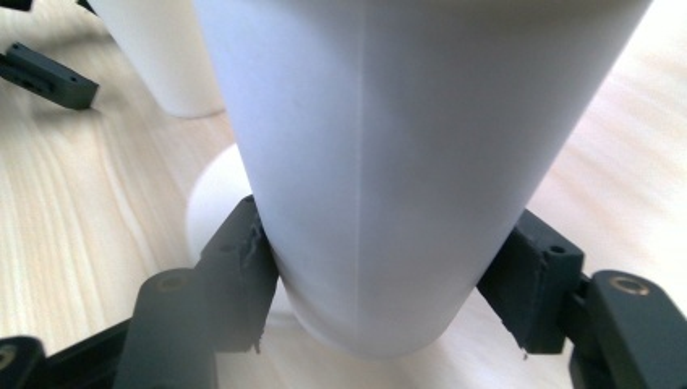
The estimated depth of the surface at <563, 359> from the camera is 127mm.
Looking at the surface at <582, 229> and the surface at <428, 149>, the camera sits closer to the surface at <428, 149>.
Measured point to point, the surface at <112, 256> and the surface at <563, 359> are 188mm apart.
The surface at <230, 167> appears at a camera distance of 173mm.
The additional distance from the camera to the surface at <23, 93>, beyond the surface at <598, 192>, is 50mm.
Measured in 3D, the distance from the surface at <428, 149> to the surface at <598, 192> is 182mm.
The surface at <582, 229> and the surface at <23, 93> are 335mm apart.
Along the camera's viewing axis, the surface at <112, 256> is 157mm out.
